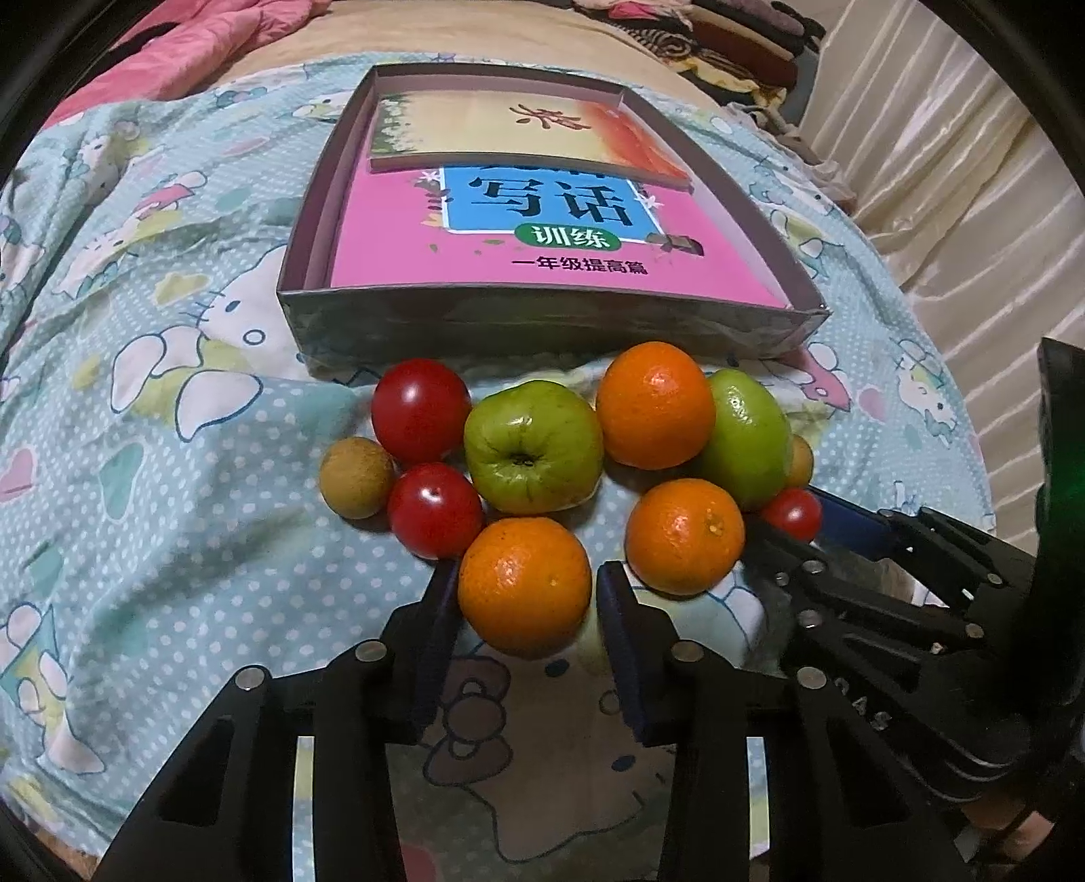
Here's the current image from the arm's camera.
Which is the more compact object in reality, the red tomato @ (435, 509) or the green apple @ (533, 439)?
the red tomato
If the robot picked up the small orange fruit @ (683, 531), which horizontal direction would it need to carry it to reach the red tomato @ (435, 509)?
left
